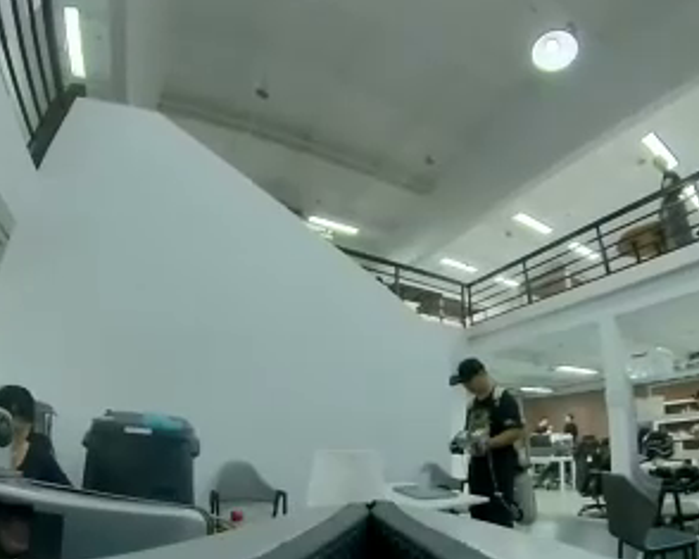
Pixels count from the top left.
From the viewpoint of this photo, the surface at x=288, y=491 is 2.32 m away.
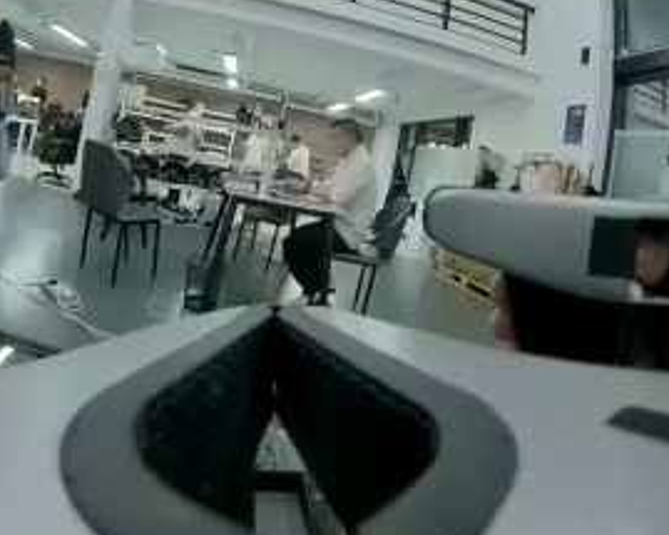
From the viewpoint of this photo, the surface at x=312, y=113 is 6.47 m away.
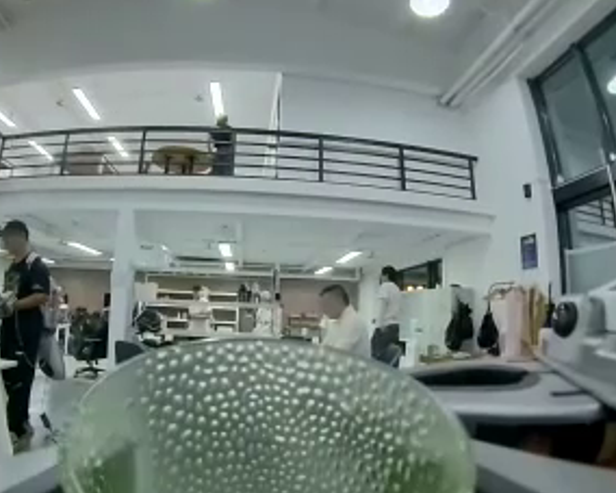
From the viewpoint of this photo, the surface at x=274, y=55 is 4.80 m away.
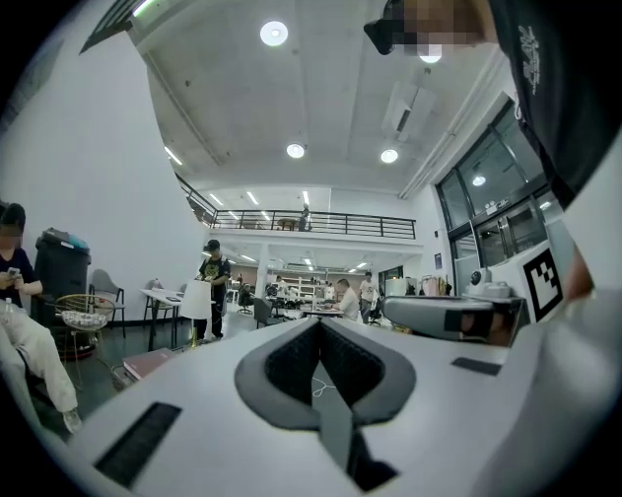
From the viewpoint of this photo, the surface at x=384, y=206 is 5.21 m away.
